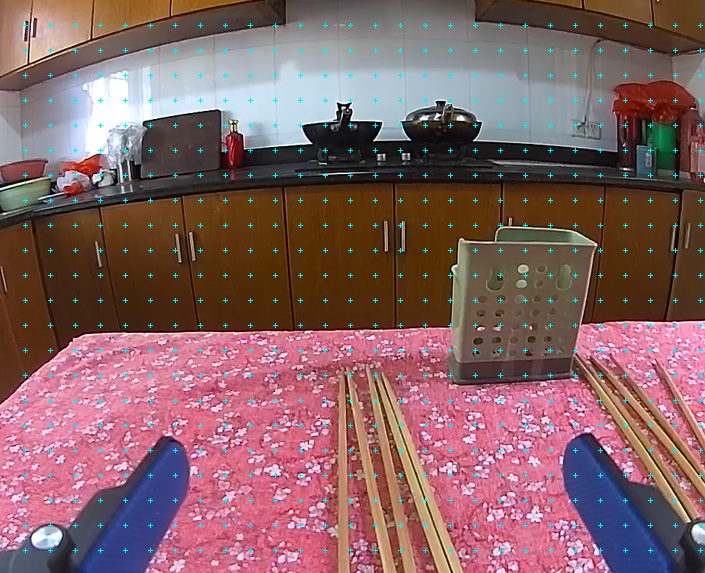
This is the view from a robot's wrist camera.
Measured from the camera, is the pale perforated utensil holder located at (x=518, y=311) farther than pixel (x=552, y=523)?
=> Yep
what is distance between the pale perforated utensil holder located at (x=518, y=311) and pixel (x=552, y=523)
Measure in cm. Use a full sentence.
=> The straight-line distance between the pale perforated utensil holder located at (x=518, y=311) and pixel (x=552, y=523) is 21.1 centimetres.
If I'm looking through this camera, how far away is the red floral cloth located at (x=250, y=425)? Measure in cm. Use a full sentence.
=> The estimated depth of the red floral cloth located at (x=250, y=425) from the camera is 37.4 centimetres.
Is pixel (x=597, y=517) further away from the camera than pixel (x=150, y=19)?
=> Nope
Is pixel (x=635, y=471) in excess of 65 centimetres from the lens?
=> Nope
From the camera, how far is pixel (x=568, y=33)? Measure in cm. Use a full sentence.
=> Pixel (x=568, y=33) appears at a camera distance of 181.0 centimetres.
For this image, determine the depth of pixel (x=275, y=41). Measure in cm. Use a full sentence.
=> The picture puts pixel (x=275, y=41) at a depth of 190.8 centimetres.
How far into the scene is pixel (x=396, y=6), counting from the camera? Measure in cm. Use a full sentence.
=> The distance between the camera and pixel (x=396, y=6) comes out to 183.4 centimetres.
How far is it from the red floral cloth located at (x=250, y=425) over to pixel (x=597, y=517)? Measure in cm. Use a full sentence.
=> A straight line from the red floral cloth located at (x=250, y=425) to pixel (x=597, y=517) would be 33.1 centimetres long.
